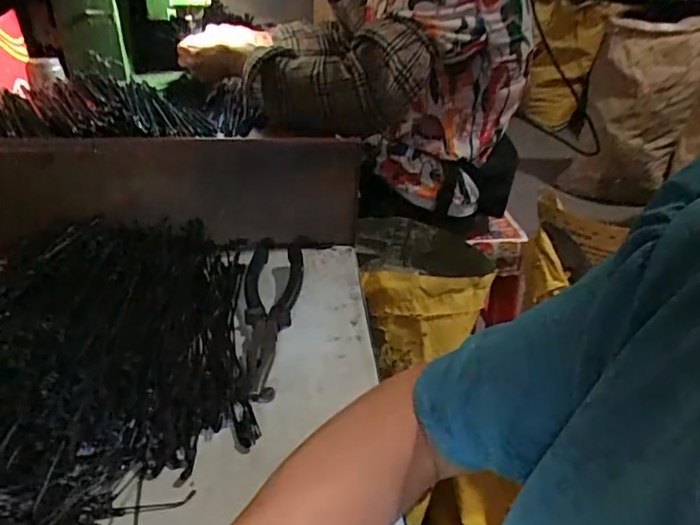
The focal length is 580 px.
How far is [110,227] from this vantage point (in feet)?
1.858

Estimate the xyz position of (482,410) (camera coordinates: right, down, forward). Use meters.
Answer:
(0.070, 0.078, 0.302)

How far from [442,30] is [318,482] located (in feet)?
2.295

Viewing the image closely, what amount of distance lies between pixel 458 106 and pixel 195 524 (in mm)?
767

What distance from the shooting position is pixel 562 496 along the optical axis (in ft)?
0.800

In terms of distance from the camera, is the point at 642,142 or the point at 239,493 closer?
the point at 239,493

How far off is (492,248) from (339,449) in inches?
34.28

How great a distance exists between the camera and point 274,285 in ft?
1.836

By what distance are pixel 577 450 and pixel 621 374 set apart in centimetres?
3.8

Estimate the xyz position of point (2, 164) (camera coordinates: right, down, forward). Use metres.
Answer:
(-0.331, -0.093, 0.547)

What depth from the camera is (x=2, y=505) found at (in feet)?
1.129

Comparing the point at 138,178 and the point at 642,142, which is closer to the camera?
the point at 138,178

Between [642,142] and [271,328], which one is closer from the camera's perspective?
[271,328]

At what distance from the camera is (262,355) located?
0.467m

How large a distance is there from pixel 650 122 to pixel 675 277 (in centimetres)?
208.7

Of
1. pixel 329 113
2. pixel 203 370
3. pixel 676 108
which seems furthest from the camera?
pixel 676 108

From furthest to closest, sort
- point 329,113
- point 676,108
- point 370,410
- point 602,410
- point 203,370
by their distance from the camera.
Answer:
point 676,108 > point 329,113 > point 203,370 > point 370,410 > point 602,410

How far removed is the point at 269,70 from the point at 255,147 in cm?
34.7

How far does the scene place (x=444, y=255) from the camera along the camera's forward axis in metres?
0.783

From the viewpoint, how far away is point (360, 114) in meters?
0.873

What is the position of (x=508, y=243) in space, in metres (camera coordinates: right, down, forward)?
(0.308, -0.037, 1.126)

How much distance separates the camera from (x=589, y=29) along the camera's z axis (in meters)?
2.547

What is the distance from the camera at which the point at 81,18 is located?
0.867 meters
